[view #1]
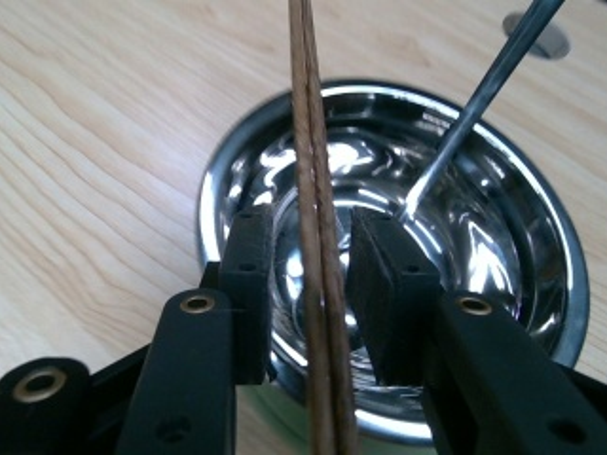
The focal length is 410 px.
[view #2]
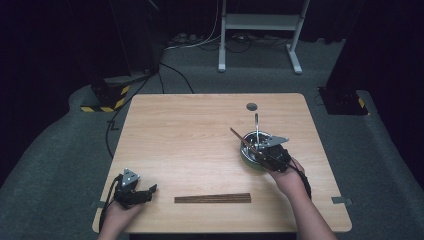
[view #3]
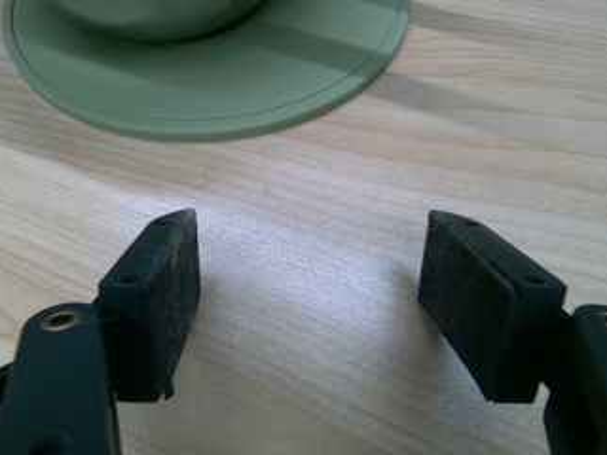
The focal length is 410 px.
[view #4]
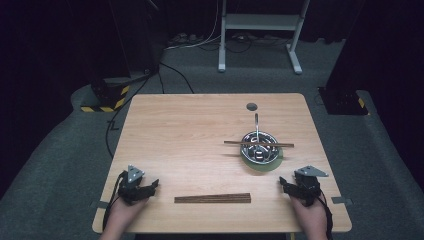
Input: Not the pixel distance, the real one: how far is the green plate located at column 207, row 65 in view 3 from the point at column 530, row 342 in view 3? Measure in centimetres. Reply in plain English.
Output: The distance separating the green plate located at column 207, row 65 in view 3 and the point at column 530, row 342 in view 3 is roughly 12 centimeters.
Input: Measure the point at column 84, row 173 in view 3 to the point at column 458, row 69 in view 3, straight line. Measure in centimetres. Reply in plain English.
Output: distance from the point at column 84, row 173 in view 3 to the point at column 458, row 69 in view 3 is roughly 13 centimeters
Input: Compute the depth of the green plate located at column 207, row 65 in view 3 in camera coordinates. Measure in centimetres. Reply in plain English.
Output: The estimated depth of the green plate located at column 207, row 65 in view 3 from the camera is 14 centimeters.
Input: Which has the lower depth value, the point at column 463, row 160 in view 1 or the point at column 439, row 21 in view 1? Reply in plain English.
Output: In the comparison between the point at column 463, row 160 in view 1 and the point at column 439, row 21 in view 1, the closer to the camera is the point at column 463, row 160 in view 1.
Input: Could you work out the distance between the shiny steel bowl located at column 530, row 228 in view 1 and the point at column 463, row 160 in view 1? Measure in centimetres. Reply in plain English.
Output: The 3D distance between the shiny steel bowl located at column 530, row 228 in view 1 and the point at column 463, row 160 in view 1 comes to 4 centimeters.
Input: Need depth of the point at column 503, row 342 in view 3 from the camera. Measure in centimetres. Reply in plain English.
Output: The camera sees the point at column 503, row 342 in view 3 at a depth of 7 centimeters.
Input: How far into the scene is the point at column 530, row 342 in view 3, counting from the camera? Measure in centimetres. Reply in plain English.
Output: The estimated depth of the point at column 530, row 342 in view 3 from the camera is 7 centimeters.
